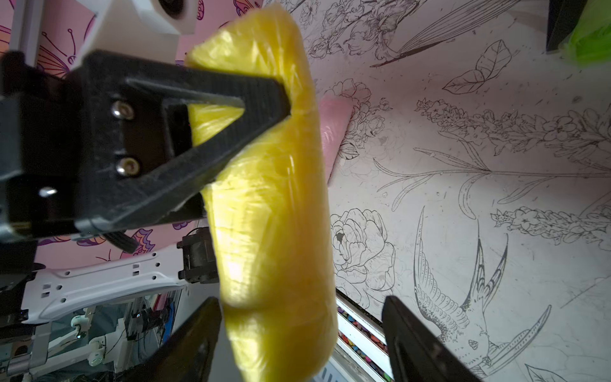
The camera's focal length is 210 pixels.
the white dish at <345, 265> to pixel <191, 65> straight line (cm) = not in frame
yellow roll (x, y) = <271, 198>
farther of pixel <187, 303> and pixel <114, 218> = pixel <187, 303>
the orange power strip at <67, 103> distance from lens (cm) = can't see any orange power strip
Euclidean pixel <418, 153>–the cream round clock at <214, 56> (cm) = no cream round clock visible
